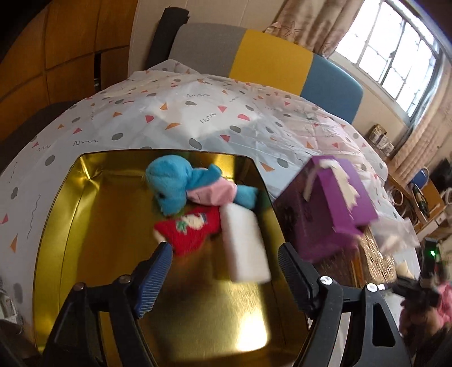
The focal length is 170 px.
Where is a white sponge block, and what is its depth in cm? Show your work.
Pixel: (242, 238)
Opposite edges: (234, 203), (252, 282)
Span in pixels = sqrt((252 - 234)^2 + (282 - 203)^2) = 81 px
Physical span: about 9.5 cm
Distance from the camera = focal length * physical span / span in pixels = 170 * 9.5 / 81 = 19.9 cm
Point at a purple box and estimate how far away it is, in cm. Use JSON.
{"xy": [321, 226], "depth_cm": 14.7}
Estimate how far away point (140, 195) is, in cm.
23.5
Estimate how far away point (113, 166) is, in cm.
23.3
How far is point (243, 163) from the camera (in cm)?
26.9
